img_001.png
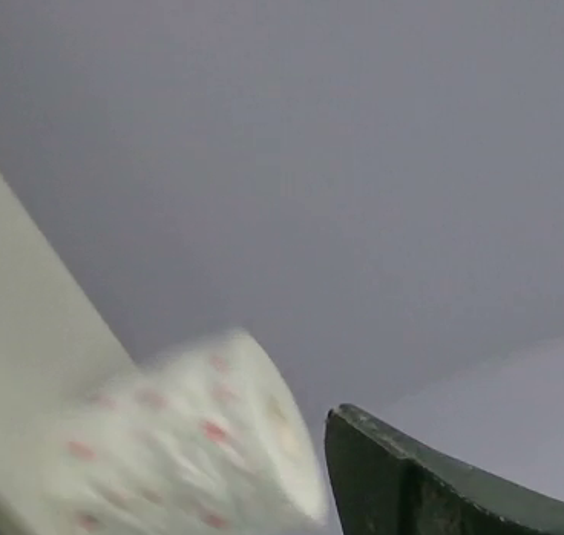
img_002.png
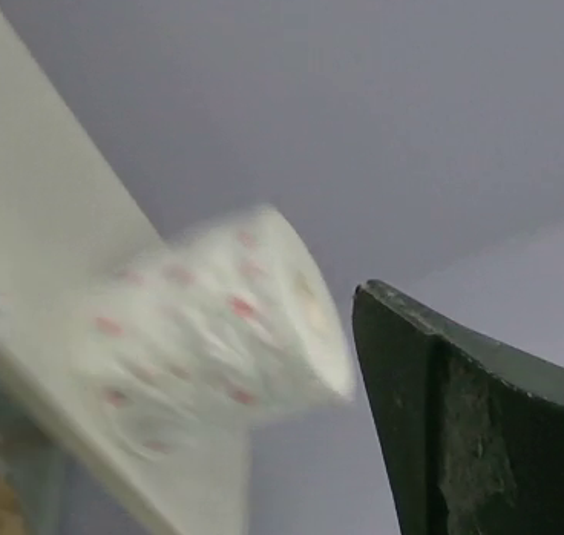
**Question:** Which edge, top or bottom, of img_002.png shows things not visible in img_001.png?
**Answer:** Bottom

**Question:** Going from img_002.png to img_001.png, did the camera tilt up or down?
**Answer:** Up

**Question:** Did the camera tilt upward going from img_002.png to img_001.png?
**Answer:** Yes

